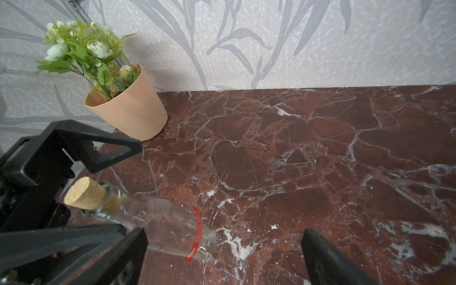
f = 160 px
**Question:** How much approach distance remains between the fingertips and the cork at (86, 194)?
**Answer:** 3.3 centimetres in the pointing direction.

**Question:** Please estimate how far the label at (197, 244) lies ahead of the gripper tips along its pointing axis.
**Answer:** 7.7 centimetres along the approach axis.

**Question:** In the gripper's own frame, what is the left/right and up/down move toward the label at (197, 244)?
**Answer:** It's 3.6 centimetres to the left and 12.8 centimetres down in the gripper's frame.

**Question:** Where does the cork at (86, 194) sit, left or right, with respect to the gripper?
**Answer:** Left, I think.

